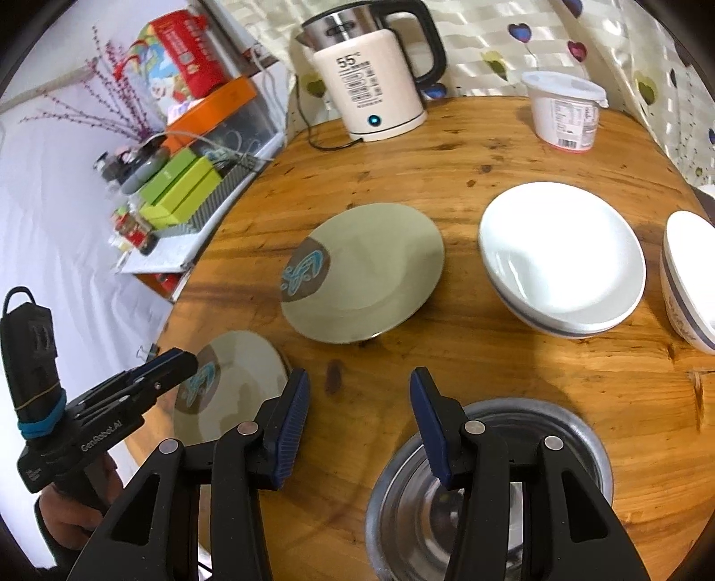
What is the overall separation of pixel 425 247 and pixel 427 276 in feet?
0.101

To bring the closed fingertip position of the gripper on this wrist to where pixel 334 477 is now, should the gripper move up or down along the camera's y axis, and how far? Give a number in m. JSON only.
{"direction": "down", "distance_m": 0.084}

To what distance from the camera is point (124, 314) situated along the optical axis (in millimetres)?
845

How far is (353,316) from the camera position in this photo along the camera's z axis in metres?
0.215

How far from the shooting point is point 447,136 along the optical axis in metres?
0.326

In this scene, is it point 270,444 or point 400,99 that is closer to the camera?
point 270,444

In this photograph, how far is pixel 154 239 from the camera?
0.606 m

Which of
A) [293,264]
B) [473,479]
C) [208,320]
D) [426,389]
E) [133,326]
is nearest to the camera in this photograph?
[473,479]

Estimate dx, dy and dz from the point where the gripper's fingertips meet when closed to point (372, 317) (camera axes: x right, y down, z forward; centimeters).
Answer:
(1.0, -2.6, 7.6)

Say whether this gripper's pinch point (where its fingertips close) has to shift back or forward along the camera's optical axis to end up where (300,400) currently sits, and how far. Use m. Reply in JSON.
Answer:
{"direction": "back", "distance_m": 0.031}

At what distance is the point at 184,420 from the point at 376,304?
0.223 meters

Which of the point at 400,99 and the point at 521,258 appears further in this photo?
the point at 400,99

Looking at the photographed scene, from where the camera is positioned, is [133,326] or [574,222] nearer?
[574,222]

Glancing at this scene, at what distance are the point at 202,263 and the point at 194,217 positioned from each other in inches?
5.67

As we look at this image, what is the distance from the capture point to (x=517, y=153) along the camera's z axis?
25.8 cm

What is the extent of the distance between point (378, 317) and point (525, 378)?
0.113 meters

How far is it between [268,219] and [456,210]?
26.1cm

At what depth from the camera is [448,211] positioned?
249mm

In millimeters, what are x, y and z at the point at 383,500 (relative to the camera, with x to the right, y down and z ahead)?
(13, 100, 113)

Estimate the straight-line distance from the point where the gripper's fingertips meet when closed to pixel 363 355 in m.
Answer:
0.076

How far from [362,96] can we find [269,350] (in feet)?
1.218

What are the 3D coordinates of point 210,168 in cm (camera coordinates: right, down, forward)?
(-32.6, -30.1, 49.5)

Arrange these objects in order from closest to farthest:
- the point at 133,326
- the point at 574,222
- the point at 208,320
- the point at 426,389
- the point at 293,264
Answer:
the point at 426,389 < the point at 574,222 < the point at 293,264 < the point at 208,320 < the point at 133,326

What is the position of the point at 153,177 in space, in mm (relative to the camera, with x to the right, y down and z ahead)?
(-445, -276, 433)

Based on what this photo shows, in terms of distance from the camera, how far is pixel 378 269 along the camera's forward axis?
0.762 feet

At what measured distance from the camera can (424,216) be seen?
0.749 feet

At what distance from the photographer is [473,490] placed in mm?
50
